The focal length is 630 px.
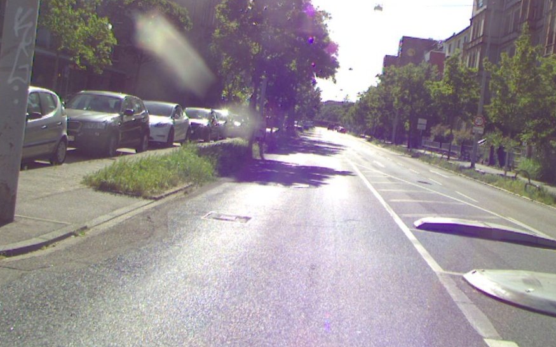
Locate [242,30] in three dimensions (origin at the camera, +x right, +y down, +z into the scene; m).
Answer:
(-1.51, -5.95, 26.85)

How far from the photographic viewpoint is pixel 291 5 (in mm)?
25356

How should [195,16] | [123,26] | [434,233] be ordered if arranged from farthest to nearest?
[195,16]
[123,26]
[434,233]

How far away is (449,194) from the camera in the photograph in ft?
58.8

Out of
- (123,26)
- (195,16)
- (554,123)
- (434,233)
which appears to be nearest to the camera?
(434,233)

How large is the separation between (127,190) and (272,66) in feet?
52.6

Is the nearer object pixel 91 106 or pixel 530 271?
pixel 530 271

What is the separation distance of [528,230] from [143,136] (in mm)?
11386

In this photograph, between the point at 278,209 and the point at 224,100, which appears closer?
the point at 278,209

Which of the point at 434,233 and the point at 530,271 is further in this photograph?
the point at 434,233

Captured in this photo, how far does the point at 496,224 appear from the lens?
1248cm

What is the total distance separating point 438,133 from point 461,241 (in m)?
62.0

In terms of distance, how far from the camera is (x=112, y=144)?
16.1 metres

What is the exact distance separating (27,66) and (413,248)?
520 centimetres

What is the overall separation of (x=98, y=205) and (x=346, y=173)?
12709mm

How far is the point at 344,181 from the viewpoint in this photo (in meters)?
18.0

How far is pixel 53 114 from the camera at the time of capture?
1301cm

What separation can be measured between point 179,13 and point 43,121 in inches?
1584

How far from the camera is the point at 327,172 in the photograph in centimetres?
2018

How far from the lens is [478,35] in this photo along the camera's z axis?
6942 cm

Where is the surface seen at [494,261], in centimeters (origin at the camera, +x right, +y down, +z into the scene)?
(282, 110, 809)

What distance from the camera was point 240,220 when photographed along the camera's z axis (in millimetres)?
8994

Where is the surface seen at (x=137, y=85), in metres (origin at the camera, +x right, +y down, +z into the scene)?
(-11.67, -7.12, 52.66)
